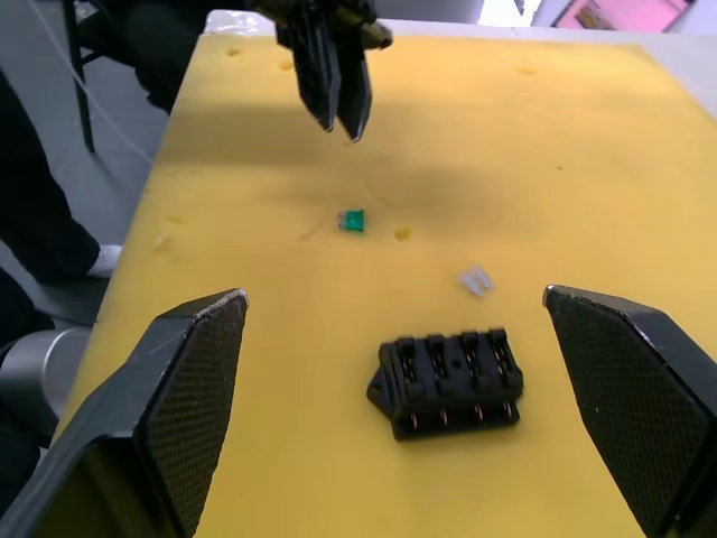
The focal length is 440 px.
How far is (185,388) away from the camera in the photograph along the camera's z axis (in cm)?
6.7

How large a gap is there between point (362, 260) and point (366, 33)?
5.92 inches

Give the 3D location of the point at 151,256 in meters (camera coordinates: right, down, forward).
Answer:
(-0.132, -0.007, 0.279)

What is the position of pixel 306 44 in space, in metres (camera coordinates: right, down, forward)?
(-0.031, -0.135, 0.264)

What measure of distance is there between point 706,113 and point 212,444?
58.1 cm

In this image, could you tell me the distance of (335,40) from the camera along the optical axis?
0.284m

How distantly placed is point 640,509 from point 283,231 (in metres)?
0.255

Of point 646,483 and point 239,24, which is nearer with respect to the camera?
point 646,483

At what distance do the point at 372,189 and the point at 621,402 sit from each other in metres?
0.272

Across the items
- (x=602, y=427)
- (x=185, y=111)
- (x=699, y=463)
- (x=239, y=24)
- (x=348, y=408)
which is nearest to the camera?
(x=699, y=463)

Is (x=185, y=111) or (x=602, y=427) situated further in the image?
(x=185, y=111)

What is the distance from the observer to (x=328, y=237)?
11.74 inches

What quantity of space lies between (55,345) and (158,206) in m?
0.159

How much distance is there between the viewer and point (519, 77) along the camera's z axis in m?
0.475

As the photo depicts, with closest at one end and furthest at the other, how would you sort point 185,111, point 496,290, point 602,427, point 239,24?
point 602,427 → point 496,290 → point 185,111 → point 239,24

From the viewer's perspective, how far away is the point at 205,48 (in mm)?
460

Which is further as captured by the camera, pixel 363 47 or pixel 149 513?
pixel 363 47

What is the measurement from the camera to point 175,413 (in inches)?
2.53

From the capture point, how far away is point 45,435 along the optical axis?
13.56 inches

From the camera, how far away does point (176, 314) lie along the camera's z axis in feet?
0.250

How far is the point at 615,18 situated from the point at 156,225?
1.105 m

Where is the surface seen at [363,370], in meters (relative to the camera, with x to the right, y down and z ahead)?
(0.003, 0.057, 0.239)

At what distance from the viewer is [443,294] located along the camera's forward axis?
276 mm
